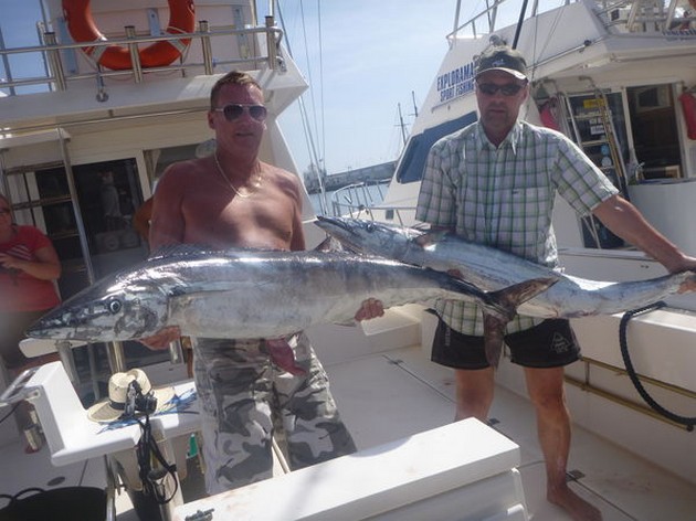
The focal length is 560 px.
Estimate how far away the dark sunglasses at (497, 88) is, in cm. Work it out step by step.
Edge pixels: (477, 87), (522, 88)
True size: about 14.8 cm
Size in the image = sqrt((522 - 477)^2 + (88 - 87)^2) = 45 px
Distance = focal length * true size / size in the image = 560 * 14.8 / 45 = 184.2 cm
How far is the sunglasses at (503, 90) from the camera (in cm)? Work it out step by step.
Edge pixels: (477, 87), (523, 88)
True size: about 14.9 cm
Size in the image = sqrt((523 - 477)^2 + (88 - 87)^2) = 46 px
Distance = focal length * true size / size in the image = 560 * 14.9 / 46 = 181.4 cm
